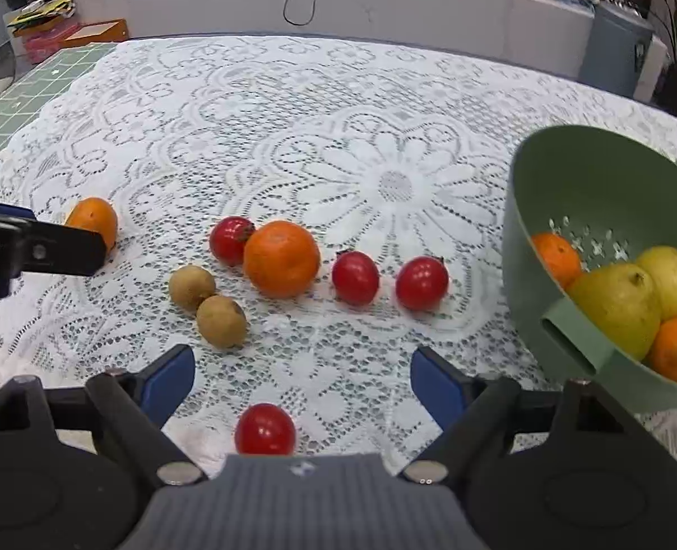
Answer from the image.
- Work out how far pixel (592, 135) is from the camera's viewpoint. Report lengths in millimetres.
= 247
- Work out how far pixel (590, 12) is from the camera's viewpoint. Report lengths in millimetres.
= 1251
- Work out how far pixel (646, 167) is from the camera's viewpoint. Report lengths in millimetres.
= 244
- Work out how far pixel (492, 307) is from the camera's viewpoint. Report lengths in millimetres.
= 253
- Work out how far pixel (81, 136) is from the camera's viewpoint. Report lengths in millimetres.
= 370
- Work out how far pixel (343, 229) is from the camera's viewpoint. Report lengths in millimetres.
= 290
